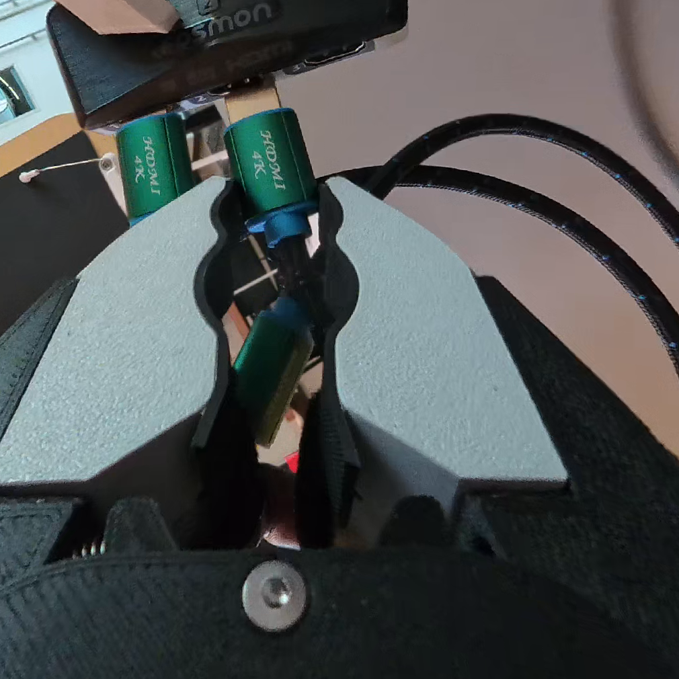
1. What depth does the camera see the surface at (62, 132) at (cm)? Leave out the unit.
48.0
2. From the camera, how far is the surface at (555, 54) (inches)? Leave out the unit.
7.3
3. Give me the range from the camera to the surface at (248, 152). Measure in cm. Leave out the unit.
12.4
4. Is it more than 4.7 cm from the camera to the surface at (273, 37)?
Yes.
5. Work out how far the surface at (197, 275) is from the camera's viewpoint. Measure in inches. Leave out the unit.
3.6
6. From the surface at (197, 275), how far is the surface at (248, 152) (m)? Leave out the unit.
0.048
